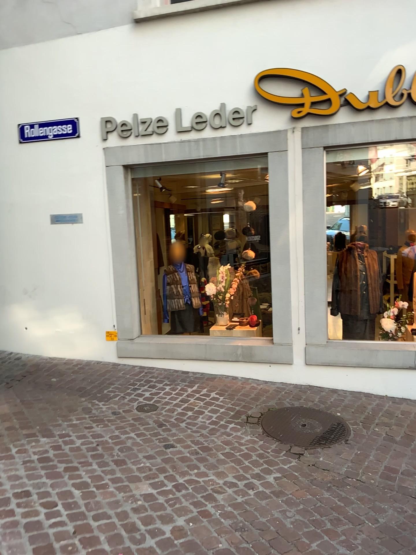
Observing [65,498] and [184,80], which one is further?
[184,80]

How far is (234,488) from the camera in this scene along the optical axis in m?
2.76

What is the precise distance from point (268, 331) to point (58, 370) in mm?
2264

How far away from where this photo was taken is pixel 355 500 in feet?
8.89

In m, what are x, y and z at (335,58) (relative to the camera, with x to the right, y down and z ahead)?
(1.16, -1.98, 4.21)

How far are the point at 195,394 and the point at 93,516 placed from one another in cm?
202

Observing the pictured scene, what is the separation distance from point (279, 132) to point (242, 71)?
69 centimetres

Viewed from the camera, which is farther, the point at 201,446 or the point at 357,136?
the point at 357,136

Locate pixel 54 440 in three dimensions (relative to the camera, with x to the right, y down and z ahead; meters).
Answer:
(-1.08, 1.15, 3.23)

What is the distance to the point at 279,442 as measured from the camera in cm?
345

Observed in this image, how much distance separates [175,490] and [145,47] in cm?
410

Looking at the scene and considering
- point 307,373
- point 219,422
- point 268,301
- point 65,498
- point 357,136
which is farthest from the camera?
point 268,301

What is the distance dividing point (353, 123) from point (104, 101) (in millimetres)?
2590

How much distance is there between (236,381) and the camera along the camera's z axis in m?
4.70

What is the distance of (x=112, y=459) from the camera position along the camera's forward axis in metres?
3.00

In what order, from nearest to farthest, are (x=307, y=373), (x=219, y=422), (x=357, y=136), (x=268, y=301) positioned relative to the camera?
(x=219, y=422) < (x=357, y=136) < (x=307, y=373) < (x=268, y=301)

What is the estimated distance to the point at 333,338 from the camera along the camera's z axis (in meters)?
4.78

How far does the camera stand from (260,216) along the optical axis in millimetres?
4961

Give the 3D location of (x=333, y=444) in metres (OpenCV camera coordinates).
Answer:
(0.93, 1.25, 3.43)

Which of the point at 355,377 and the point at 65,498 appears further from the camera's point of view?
the point at 355,377

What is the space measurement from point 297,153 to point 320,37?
1.06 m

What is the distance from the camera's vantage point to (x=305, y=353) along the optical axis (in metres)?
4.58

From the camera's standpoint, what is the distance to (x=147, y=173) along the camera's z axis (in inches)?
197
